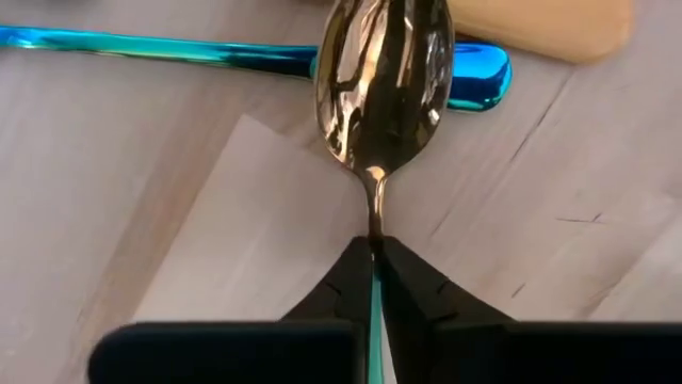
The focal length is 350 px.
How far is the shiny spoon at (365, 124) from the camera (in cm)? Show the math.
Real size ≈ 2.6 cm
Edge pixels: (318, 119), (434, 133)
Size in the image = √((434 − 318)² + (133 − 119)²) = 117 px
Depth = focal length × real size ÷ size in the image = 350 × 2.6 ÷ 117 = 7.8 cm
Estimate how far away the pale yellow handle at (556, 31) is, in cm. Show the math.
Real size ≈ 3.7 cm
Edge pixels: (457, 31), (630, 31)
Size in the image = 630 − 457 = 173 px
Depth = focal length × real size ÷ size in the image = 350 × 3.7 ÷ 173 = 7.5 cm
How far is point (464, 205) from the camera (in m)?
0.085
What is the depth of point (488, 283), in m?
0.092
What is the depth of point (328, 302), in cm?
6.5
